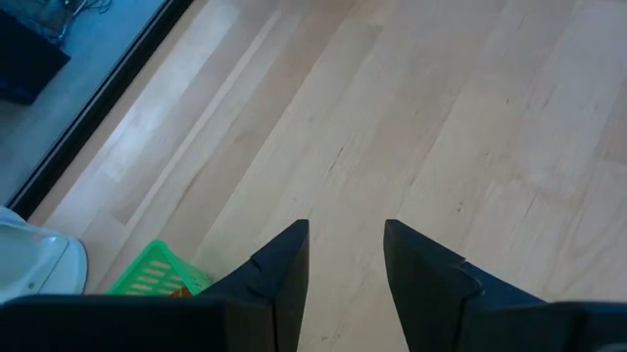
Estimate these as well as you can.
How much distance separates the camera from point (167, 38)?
42.1 centimeters.
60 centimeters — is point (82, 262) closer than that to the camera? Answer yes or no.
Yes.
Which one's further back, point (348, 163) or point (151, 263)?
Point (348, 163).
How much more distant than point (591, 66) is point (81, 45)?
203.2 centimeters.
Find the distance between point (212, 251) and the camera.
27.3 centimeters.
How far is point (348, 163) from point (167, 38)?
32.8 centimeters.
